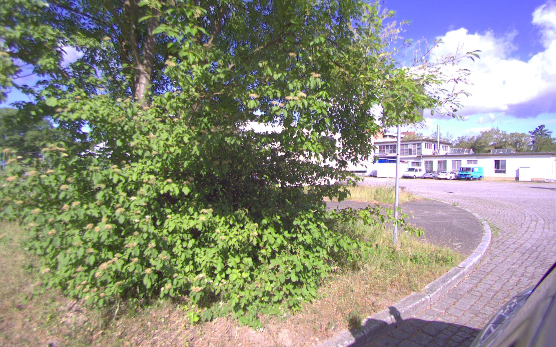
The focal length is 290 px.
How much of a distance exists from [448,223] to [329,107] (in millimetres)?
6802

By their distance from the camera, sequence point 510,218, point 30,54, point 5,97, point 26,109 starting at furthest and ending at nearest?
point 510,218 > point 30,54 > point 26,109 > point 5,97

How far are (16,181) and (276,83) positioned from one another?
6.40ft

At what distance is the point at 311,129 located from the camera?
2.51 m

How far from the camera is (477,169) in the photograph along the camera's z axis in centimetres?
4474

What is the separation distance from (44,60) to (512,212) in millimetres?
13435

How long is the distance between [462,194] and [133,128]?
21015 millimetres

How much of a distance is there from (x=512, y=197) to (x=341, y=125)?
1936 centimetres

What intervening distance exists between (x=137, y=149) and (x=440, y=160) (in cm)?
6068

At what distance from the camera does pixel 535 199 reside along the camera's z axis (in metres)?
15.7

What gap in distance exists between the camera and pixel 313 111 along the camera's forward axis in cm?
233

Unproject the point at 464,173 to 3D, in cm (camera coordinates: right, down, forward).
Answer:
(2935, 47, 4444)

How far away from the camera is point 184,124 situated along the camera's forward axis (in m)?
2.66

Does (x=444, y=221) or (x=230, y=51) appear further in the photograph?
(x=444, y=221)

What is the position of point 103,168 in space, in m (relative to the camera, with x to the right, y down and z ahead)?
(-1.52, -0.01, 2.56)

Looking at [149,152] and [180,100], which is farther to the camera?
[180,100]

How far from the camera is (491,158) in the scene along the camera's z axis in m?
47.2

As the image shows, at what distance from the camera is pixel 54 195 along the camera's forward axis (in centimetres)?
227

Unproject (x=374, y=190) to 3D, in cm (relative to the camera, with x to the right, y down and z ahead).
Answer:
(457, 92, 1311)

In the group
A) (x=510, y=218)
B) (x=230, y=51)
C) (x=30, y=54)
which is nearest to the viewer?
(x=230, y=51)

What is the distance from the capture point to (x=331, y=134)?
2.56 metres

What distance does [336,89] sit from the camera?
2.17 meters

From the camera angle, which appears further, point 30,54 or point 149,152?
point 30,54
